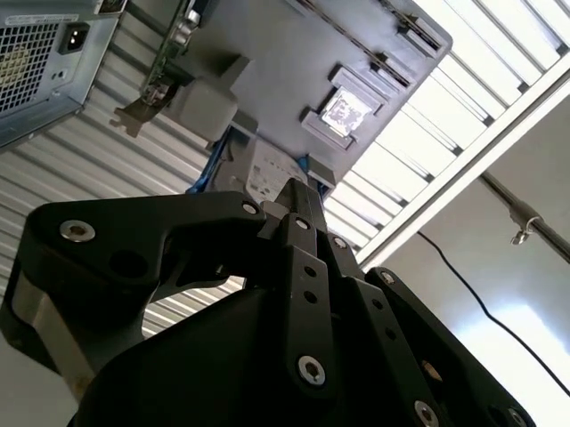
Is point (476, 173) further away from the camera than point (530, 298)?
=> No
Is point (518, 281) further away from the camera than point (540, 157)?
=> Yes
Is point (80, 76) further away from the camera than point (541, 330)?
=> No
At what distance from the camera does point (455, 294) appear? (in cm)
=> 119.2 cm
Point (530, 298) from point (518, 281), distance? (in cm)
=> 11.1 cm
